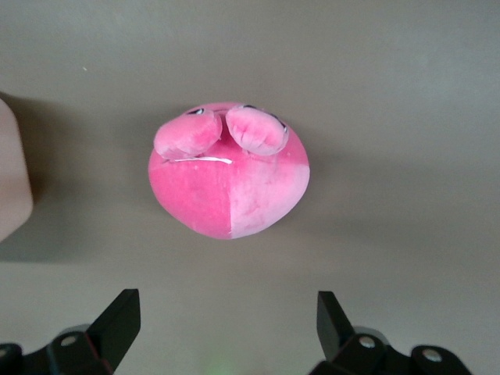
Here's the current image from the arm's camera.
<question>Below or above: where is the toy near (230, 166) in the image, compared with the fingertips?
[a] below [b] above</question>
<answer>[b] above</answer>
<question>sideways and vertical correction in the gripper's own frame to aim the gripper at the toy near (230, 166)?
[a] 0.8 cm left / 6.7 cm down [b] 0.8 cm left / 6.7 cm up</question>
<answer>[b] 0.8 cm left / 6.7 cm up</answer>
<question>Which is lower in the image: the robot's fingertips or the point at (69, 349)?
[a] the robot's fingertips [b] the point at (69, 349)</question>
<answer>[b] the point at (69, 349)</answer>
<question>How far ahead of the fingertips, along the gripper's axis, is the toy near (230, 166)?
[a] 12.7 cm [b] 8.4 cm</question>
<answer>[a] 12.7 cm</answer>
